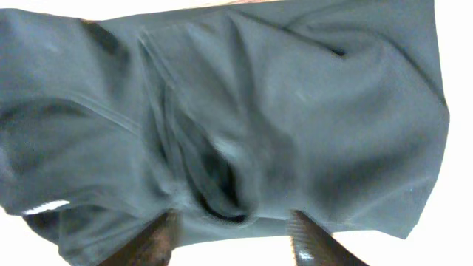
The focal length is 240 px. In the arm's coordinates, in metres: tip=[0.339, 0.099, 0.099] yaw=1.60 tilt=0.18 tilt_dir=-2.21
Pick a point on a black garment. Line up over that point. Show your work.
Black garment: at (233, 114)
Where the gripper would land: (253, 132)
Gap right in the picture ≈ -0.017 m
Gap up in the picture ≈ 0.014 m
Picture right, in the arm's axes = (cos(yaw), sin(yaw)) = (cos(1.60), sin(1.60)) = (-0.029, 1.000)
Picture up, in the arm's axes = (-sin(yaw), cos(yaw)) = (-1.000, -0.029)
Move = gap right × picture right + gap up × picture up = -0.017 × (-0.029, 1.000) + 0.014 × (-1.000, -0.029) = (-0.014, -0.017) m
Goal = tip + move = (0.339, 0.099) + (-0.014, -0.017) = (0.325, 0.082) m
Length of the move = √((-0.014)² + (-0.017)²) = 0.022 m
Already lined up (within 0.02 m)? 0.022 ≥ 0.02, so no
